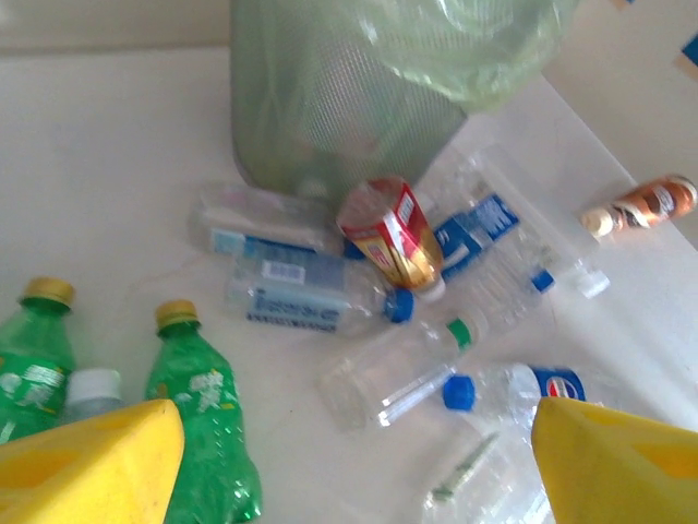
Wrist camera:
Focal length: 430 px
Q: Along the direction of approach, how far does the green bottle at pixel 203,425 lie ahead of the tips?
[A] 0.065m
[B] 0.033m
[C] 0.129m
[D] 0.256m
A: [C] 0.129m
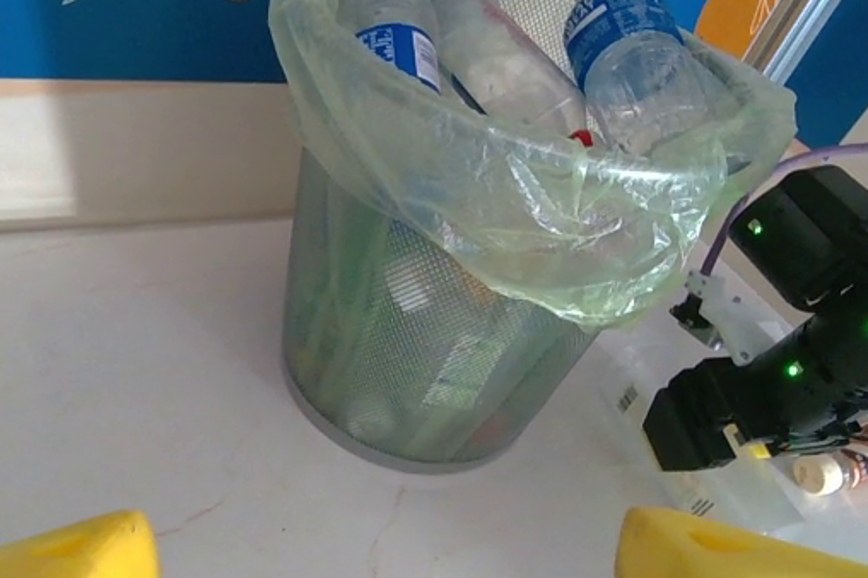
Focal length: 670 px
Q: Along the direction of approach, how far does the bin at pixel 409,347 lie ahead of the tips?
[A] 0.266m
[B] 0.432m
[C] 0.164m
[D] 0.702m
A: [A] 0.266m
